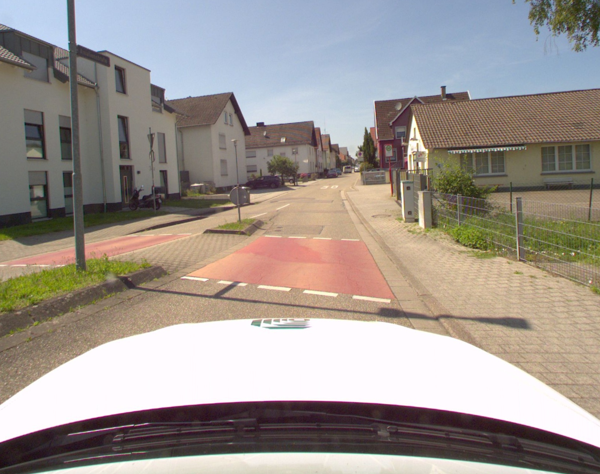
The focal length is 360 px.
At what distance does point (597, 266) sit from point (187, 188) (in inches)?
1315

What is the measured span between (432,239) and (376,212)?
21.2 ft

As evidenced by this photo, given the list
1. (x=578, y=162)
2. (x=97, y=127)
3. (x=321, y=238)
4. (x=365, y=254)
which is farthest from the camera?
(x=578, y=162)

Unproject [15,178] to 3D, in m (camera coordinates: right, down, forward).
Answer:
(-12.33, -2.45, 14.64)

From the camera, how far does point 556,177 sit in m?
22.8

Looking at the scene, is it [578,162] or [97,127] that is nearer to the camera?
[97,127]

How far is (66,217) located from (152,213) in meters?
4.47

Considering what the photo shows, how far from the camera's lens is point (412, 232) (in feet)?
33.8

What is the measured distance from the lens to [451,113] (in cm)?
2621

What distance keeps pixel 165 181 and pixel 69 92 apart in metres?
22.6

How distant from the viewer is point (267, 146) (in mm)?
66867

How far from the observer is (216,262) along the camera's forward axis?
709cm

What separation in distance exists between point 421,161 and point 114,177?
18997 mm

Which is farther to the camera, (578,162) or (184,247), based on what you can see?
(578,162)

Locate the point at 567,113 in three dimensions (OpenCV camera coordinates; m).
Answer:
(17.44, -8.08, 23.98)

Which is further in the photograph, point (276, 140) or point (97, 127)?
point (276, 140)

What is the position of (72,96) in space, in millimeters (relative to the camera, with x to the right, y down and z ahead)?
(-3562, -2140, 5159)

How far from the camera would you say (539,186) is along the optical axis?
23042mm

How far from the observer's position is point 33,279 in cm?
535

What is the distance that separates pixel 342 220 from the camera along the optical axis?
44.7ft

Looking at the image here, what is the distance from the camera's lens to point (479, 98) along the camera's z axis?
27209 mm

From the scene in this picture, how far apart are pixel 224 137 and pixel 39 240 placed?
28.7 meters

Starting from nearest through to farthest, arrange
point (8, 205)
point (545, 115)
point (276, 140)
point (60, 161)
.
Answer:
1. point (8, 205)
2. point (60, 161)
3. point (545, 115)
4. point (276, 140)
